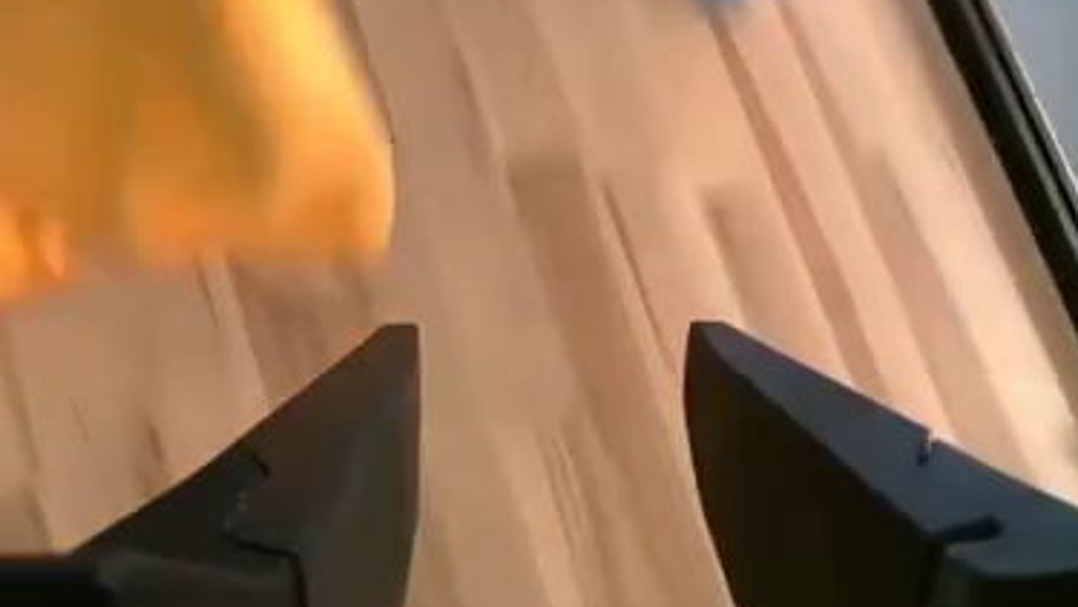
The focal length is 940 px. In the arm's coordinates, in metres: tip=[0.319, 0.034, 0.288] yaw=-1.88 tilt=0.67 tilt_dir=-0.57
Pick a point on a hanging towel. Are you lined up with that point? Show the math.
Hanging towel: pixel (87, 1)
Going straight down, the gripper lands at: (362, 445)
Gap right in the picture ≈ -0.065 m
Gap up in the picture ≈ 0.056 m
Picture right, in the arm's axes = (cos(yaw), sin(yaw)) = (cos(-1.88), sin(-1.88)) = (-0.304, -0.953)
Picture up, in the arm's axes = (-sin(yaw), cos(yaw)) = (0.953, -0.304)
Move = gap right × picture right + gap up × picture up = -0.065 × (-0.304, -0.953) + 0.056 × (0.953, -0.304) = (0.073, 0.045) m
Goal = tip + move = (0.319, 0.034) + (0.073, 0.045) = (0.392, 0.079) m
Distance to move = √(0.073² + 0.045²) = 0.086 m
Lined up (within 0.02 m)? 0.086 ≥ 0.02, so no
